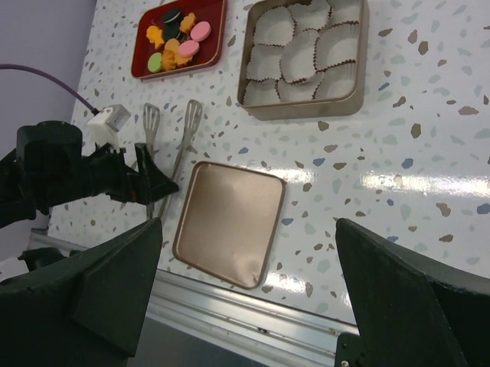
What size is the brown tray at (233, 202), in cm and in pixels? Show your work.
Physical size ≈ 18.7 cm
Edges: (214, 275), (242, 168)
Size in the image = √((242 - 214)² + (275 - 168)²) = 111 px
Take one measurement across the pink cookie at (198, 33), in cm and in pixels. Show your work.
Physical size ≈ 4.3 cm
Edges: (192, 39), (208, 24)
Size in the image = √((208 - 192)² + (39 - 24)²) = 22 px
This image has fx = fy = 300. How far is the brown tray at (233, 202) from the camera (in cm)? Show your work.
Depth = focal length × physical size / size in the image = 300 × 18.7 / 111 = 50.5 cm
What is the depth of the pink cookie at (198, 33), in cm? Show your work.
Depth = focal length × physical size / size in the image = 300 × 4.3 / 22 = 58.6 cm
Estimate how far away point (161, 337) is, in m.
0.541
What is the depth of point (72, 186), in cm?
42.8
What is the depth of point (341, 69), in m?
0.443
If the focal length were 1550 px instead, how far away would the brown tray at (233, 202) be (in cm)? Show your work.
Depth = focal length × physical size / size in the image = 1550 × 18.7 / 111 = 261.1 cm
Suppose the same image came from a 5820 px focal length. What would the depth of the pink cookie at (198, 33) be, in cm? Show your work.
Depth = focal length × physical size / size in the image = 5820 × 4.3 / 22 = 1137.5 cm
